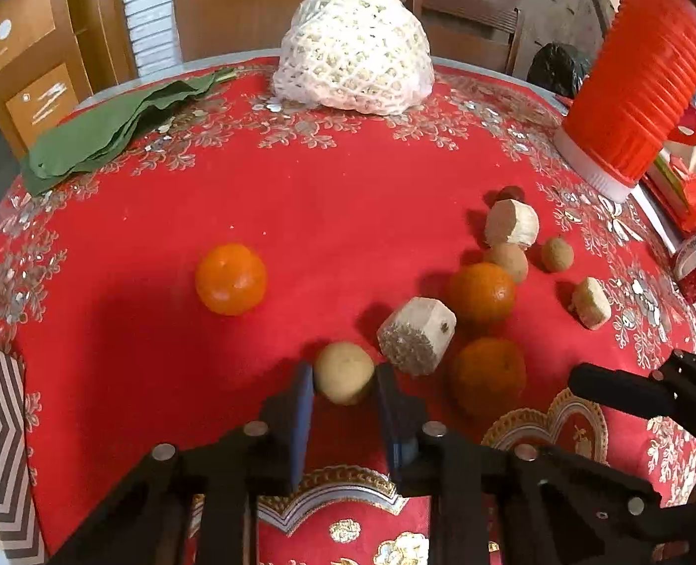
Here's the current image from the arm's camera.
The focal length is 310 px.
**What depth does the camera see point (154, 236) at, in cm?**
~15.9 cm

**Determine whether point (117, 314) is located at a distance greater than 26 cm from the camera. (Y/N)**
N

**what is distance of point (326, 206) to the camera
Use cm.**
~18.0 cm

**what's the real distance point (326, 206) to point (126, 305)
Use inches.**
~5.1 in

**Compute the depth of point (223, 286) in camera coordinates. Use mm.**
~120 mm

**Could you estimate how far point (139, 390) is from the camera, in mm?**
~113 mm

